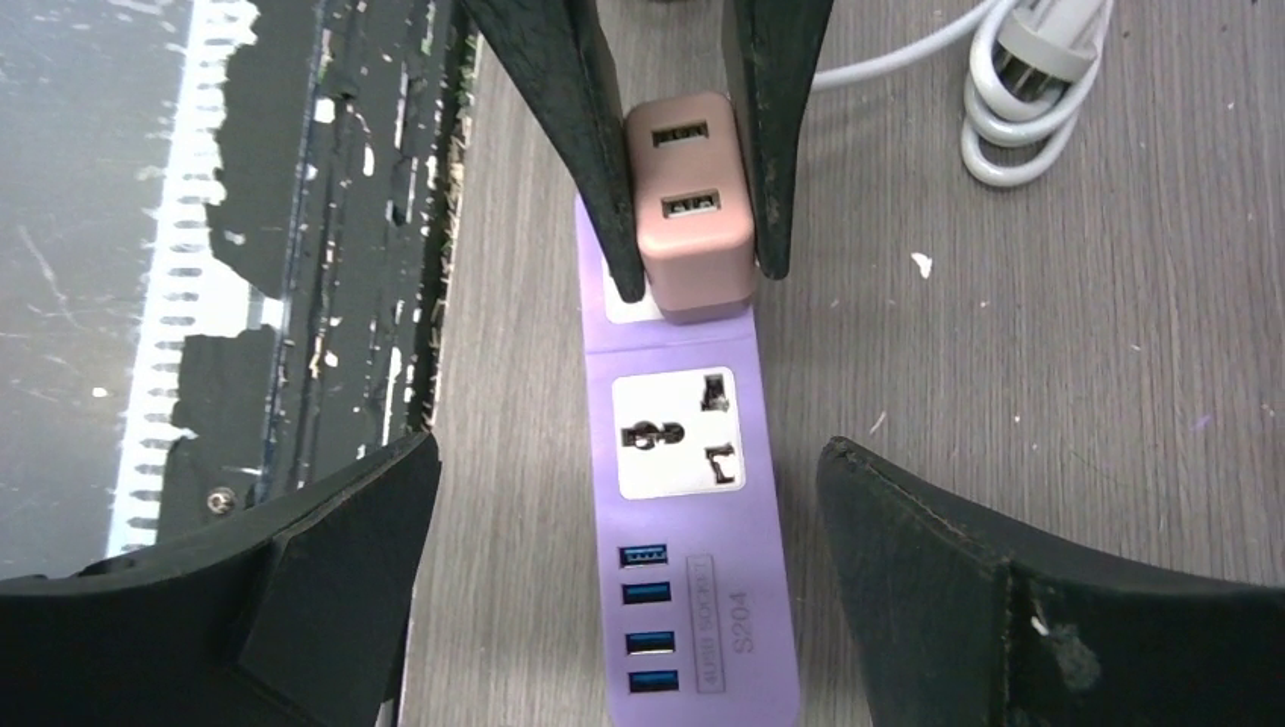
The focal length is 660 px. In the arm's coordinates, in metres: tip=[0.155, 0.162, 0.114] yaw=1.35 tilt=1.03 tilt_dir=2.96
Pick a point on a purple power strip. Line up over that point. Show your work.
Purple power strip: pixel (697, 642)
Where the gripper would land: (629, 454)
Error right in the picture ≈ 0.018 m
Error up in the picture ≈ -0.047 m
Picture right, in the arm's axes = (cos(yaw), sin(yaw)) = (cos(1.35), sin(1.35)) = (0.219, 0.976)
Picture up, in the arm's axes = (-sin(yaw), cos(yaw)) = (-0.976, 0.219)
Move = error right * picture right + error up * picture up = 0.018 * (0.219, 0.976) + (-0.047) * (-0.976, 0.219) = (0.050, 0.007) m
Target = tip + move = (0.155, 0.162) + (0.050, 0.007) = (0.205, 0.169) m
Distance to move = sqrt(0.050^2 + 0.007^2) = 0.050 m
Already lined up (within 0.02 m)? 0.050 >= 0.02, so no
